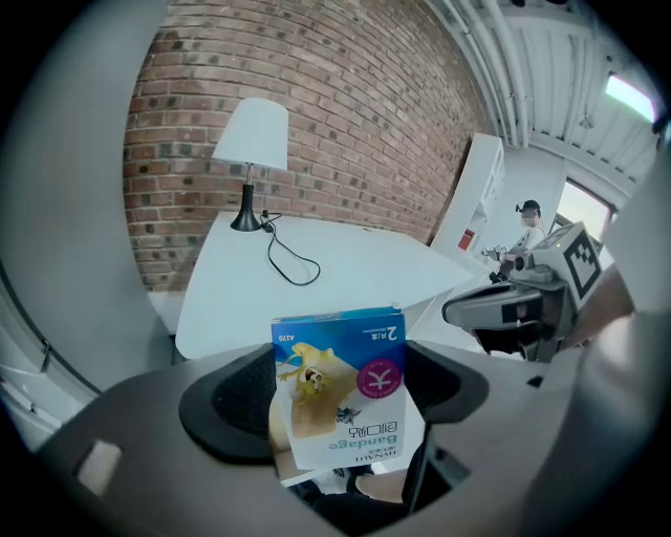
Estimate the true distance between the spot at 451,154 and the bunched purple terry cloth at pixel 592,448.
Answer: I don't see a bunched purple terry cloth.
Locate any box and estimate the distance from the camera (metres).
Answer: 341,388, 0.079 m
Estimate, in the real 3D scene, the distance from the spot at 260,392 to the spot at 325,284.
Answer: The distance is about 0.272 m.
